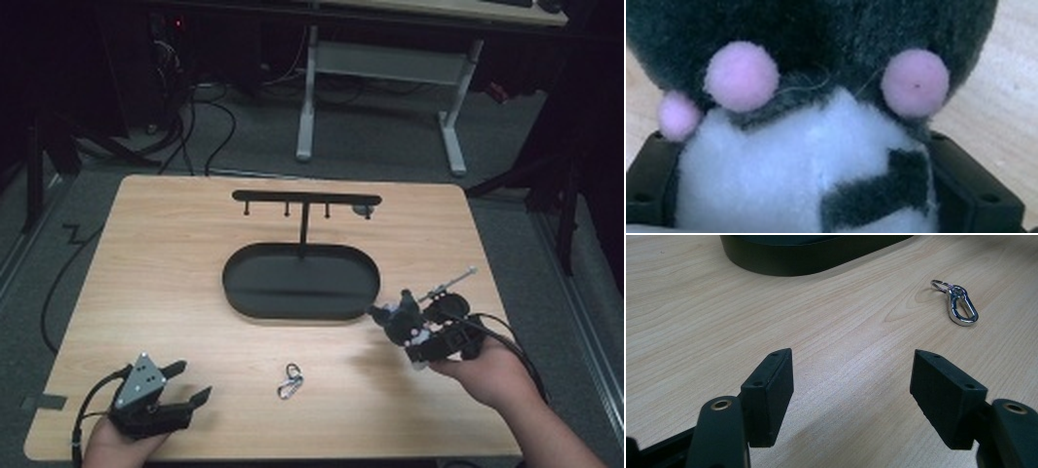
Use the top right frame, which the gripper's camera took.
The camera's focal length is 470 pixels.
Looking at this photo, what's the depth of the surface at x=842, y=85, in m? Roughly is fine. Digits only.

0.08

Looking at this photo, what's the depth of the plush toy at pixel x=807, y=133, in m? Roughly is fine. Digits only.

0.08

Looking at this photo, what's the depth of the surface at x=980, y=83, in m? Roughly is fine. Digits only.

0.18

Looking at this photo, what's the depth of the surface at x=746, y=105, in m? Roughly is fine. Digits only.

0.08

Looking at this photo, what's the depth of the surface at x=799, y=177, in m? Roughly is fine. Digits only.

0.07

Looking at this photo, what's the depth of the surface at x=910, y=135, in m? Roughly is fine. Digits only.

0.08

